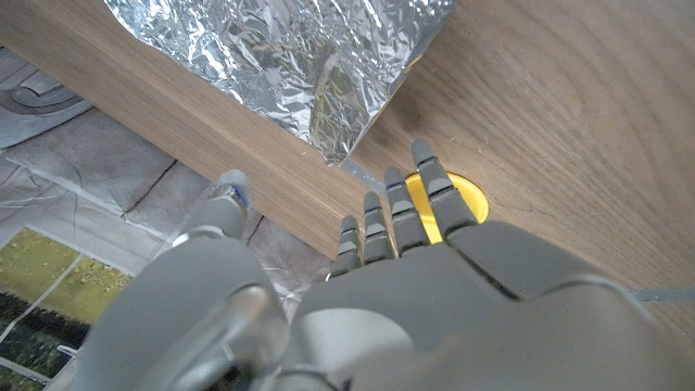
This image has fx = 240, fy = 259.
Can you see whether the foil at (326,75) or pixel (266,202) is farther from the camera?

I'd go with pixel (266,202).

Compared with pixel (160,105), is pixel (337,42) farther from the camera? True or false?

false

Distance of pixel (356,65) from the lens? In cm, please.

About 16.8 cm from the camera.

